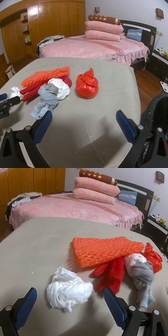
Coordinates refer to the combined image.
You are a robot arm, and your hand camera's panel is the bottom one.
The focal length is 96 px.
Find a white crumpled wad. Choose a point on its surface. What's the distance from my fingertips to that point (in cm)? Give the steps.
Where the fingertips would meet: at (70, 289), depth ≈ 13.1 cm
White crumpled wad: at (68, 291), depth ≈ 11.6 cm
Forward = object depth - fingertip depth = 11.6 - 13.1 = -1.5 cm
Right of the fingertips ≈ -0.3 cm
Down from the fingertips ≈ -0.1 cm
Total distance = √(forward² + right² + down²) = √((-1.5)² + (-0.3)² + (-0.1)²) = 1.5 cm
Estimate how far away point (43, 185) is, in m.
2.155
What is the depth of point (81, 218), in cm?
50.7
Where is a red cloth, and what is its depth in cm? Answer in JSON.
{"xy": [110, 277], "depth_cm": 13.4}
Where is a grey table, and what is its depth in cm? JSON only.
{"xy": [7, 258], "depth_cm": 19.1}
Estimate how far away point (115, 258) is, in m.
0.156
